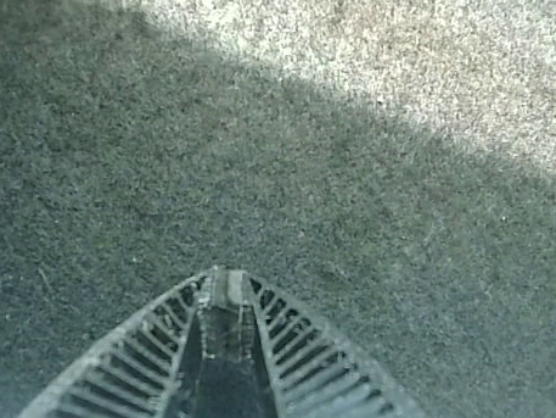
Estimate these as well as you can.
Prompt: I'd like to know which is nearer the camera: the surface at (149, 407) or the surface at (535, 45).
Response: surface at (149, 407)

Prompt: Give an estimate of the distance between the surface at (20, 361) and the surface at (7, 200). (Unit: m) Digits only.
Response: 0.042

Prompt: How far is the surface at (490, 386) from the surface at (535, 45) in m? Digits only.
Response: 0.099

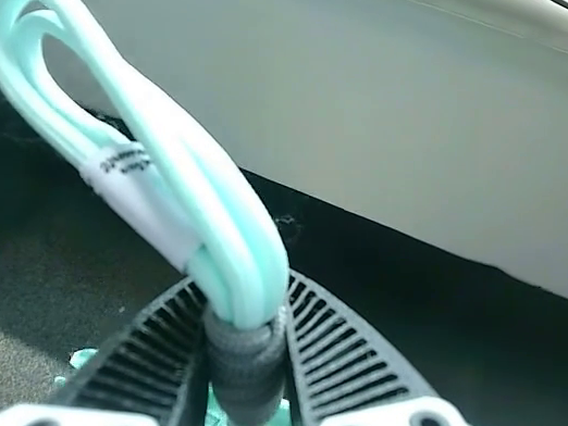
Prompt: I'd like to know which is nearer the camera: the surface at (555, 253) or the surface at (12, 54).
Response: surface at (12, 54)

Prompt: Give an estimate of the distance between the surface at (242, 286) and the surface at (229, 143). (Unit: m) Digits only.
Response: 0.429

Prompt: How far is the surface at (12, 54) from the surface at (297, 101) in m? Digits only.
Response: 0.352

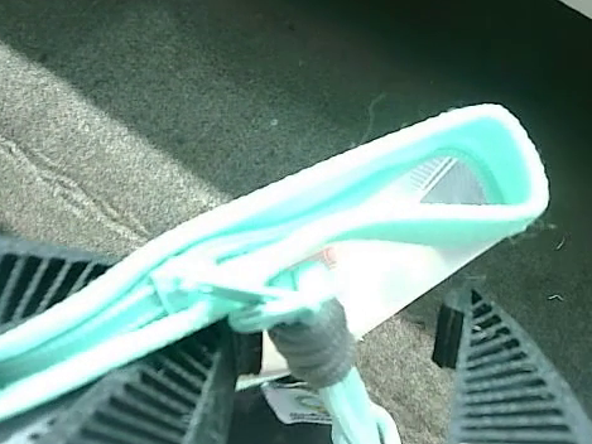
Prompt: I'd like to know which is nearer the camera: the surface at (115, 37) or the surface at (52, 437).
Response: surface at (52, 437)

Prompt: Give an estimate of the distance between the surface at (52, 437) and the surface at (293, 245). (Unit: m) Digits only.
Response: 0.049

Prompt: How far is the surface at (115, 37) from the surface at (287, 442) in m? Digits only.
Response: 0.271

